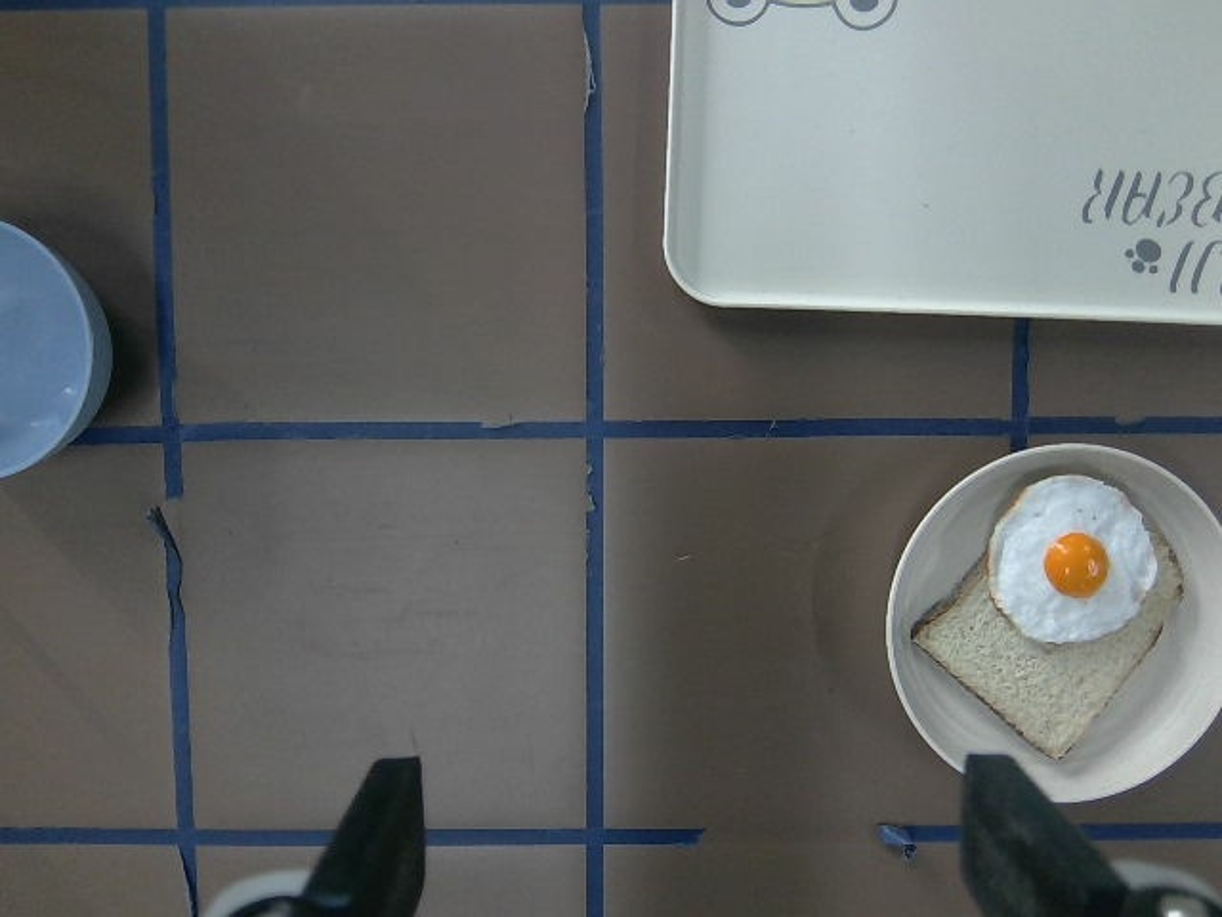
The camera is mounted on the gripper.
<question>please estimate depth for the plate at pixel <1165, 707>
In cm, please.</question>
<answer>50.0 centimeters</answer>
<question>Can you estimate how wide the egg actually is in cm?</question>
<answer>9.2 centimeters</answer>
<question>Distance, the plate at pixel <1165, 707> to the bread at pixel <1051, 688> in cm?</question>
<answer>7.0 centimeters</answer>
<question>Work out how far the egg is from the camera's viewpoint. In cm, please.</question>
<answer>47.6 centimeters</answer>
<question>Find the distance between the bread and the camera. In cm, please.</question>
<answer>49.3 centimeters</answer>
